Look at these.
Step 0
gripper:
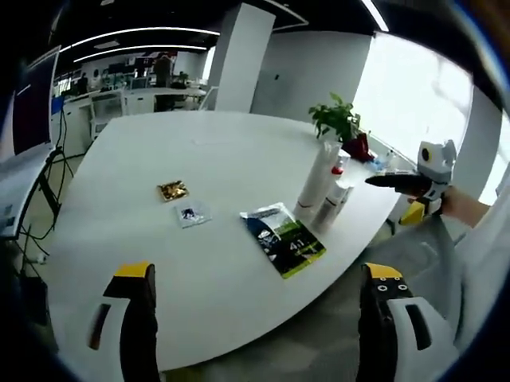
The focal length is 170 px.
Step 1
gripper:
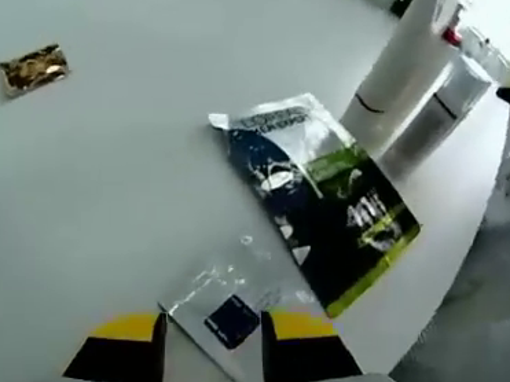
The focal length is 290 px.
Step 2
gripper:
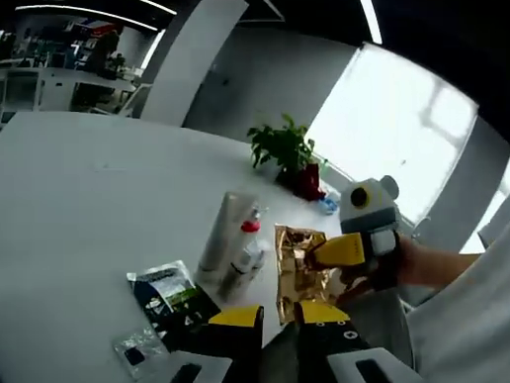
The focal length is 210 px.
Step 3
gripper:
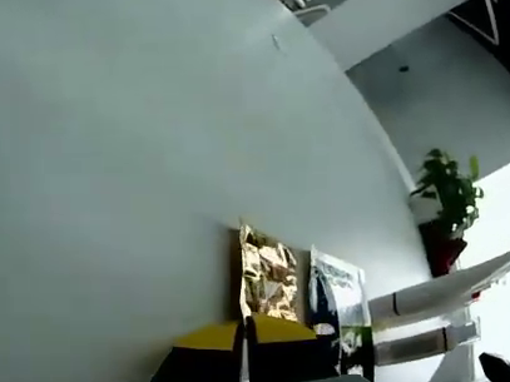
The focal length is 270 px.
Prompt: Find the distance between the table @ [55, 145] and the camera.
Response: 9.2 cm

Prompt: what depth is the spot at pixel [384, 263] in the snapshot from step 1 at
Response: 18.9 cm

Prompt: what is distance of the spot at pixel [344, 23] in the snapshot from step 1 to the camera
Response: 45.7 cm

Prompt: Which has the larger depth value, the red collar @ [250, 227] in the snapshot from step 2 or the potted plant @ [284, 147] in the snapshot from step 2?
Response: The potted plant

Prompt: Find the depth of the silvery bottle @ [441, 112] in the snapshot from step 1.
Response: 18.6 cm

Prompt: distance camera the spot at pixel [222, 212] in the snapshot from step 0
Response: 34.1 cm

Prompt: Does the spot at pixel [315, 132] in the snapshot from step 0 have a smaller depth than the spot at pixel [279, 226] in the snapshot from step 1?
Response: No

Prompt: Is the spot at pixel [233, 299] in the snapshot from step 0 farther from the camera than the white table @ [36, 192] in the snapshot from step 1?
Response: Yes

